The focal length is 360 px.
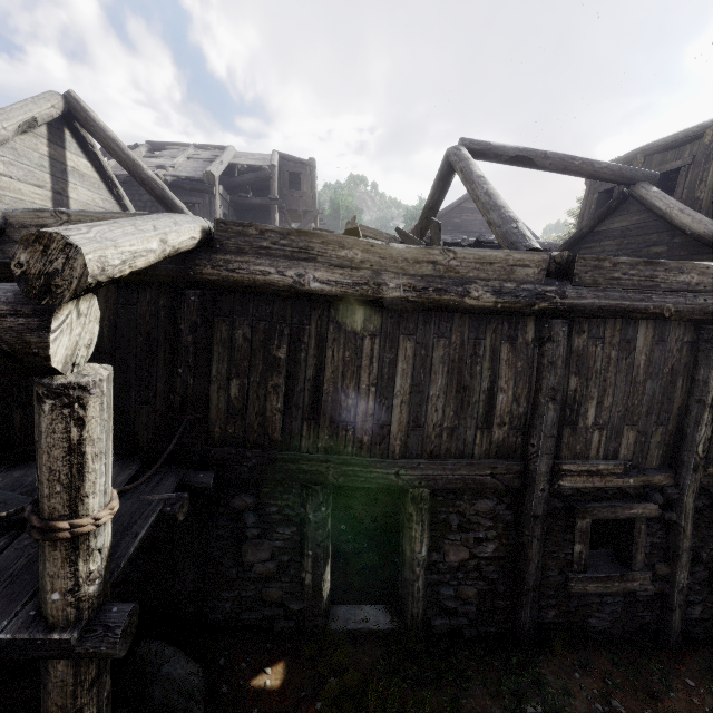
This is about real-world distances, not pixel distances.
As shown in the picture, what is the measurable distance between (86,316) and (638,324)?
6353 mm

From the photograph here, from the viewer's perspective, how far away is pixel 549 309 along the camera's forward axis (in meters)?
4.79

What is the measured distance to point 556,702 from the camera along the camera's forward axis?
15.2 ft

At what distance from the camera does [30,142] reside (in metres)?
7.37

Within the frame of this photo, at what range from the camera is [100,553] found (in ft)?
8.52

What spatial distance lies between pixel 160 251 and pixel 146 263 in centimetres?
26

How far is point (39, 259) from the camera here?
82.0 inches

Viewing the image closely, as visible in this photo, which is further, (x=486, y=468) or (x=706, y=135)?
(x=706, y=135)

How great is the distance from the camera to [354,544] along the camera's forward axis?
7000 mm

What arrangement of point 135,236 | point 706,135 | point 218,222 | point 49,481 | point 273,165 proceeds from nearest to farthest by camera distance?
point 49,481 → point 135,236 → point 218,222 → point 706,135 → point 273,165

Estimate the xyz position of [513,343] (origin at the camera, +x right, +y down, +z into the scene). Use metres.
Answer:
(2.15, -0.18, 4.89)

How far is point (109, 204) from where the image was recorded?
33.0 ft

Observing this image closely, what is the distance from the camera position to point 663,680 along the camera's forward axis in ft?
16.8

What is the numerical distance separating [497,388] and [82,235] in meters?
4.70

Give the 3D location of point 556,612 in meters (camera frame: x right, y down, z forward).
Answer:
(3.11, 3.97, 5.54)

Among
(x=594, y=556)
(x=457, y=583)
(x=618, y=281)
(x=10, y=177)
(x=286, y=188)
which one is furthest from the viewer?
(x=286, y=188)

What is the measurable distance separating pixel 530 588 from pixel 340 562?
3.14m

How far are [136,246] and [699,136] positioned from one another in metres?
14.5

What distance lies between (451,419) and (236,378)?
2.94 metres

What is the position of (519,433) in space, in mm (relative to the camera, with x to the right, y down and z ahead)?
(2311, 1096, 5047)

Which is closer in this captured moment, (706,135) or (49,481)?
(49,481)

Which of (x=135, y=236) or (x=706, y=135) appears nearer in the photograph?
(x=135, y=236)

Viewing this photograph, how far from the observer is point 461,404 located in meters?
4.93
